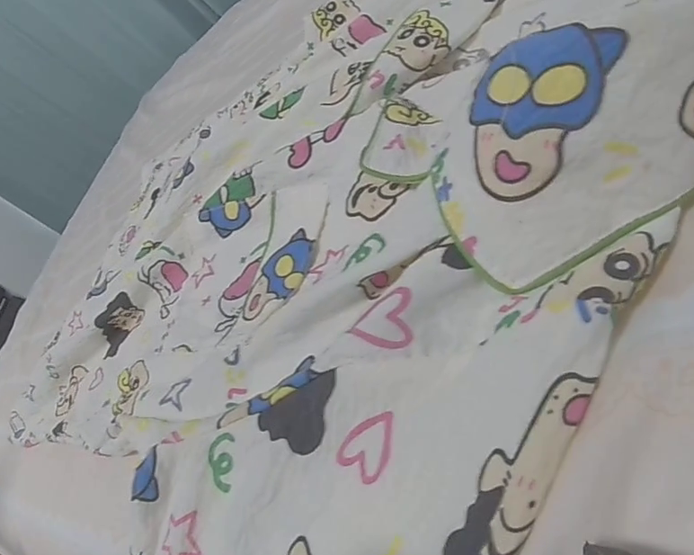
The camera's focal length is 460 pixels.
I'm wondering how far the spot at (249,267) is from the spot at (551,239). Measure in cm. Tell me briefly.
roughly 16.7 centimetres
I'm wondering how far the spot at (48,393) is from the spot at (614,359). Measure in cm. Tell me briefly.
roughly 45.0 centimetres
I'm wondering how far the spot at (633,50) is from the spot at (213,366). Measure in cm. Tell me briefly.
roughly 20.9 centimetres
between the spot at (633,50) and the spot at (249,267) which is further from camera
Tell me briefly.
The spot at (249,267) is further.
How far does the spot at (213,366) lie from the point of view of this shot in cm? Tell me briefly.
Estimated at 22.0 centimetres.
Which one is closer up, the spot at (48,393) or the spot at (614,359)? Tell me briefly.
It's the spot at (614,359).
